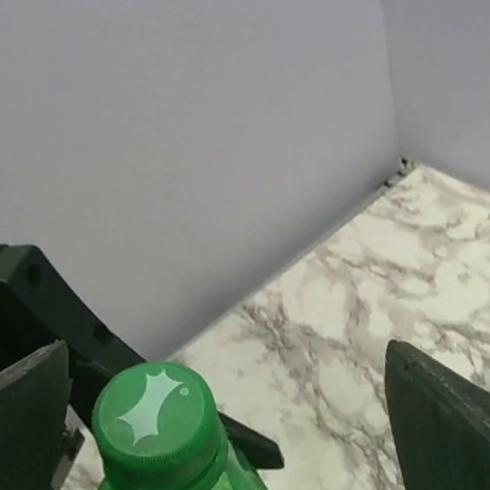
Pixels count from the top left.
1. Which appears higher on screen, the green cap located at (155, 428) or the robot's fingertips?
In the image, the robot's fingertips appear higher than the green cap located at (155, 428).
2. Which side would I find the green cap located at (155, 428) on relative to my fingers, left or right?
Left, as far as I can tell.
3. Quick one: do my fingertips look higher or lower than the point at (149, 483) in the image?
The fingertips are higher in the image.
